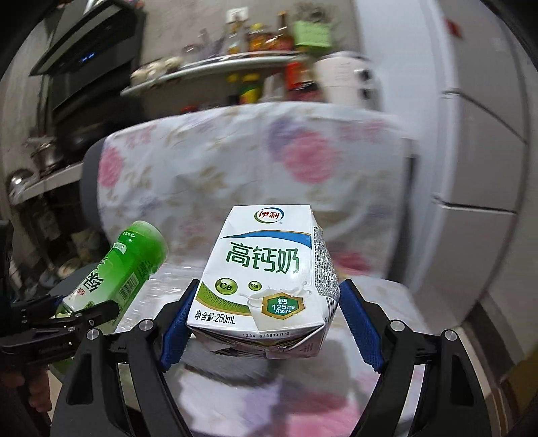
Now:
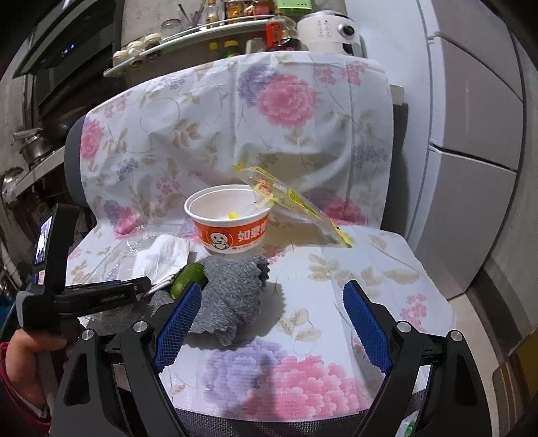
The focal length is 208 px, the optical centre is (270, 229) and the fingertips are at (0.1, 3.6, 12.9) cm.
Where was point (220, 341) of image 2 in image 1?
[246, 380]
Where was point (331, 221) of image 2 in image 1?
[341, 270]
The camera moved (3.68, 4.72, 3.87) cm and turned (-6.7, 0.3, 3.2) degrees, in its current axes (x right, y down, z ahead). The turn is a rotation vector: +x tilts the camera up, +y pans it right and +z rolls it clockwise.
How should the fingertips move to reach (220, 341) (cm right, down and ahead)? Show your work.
Match in image 1: (246, 380)
Lens distortion: too large to triangulate
Depth ≈ 18.3 cm
Right of the camera ≈ -5.1 cm
Down from the camera ≈ 11.3 cm
Offset = (right, down, depth) − fingertips = (-5.1, 11.3, 18.3) − (0.1, 3.6, 12.9) = (-5.2, 7.7, 5.4) cm
Between the fingers? no
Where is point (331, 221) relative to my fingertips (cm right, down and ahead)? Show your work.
Match in image 1: (341, 270)
Lens distortion: too large to triangulate
Depth ≈ 36.2 cm
Right of the camera ≈ 10.8 cm
Down from the camera ≈ -1.4 cm
Offset = (right, down, depth) − fingertips = (10.8, -1.4, 36.2) − (0.1, 3.6, 12.9) = (10.7, -5.0, 23.3) cm
Between the fingers? no
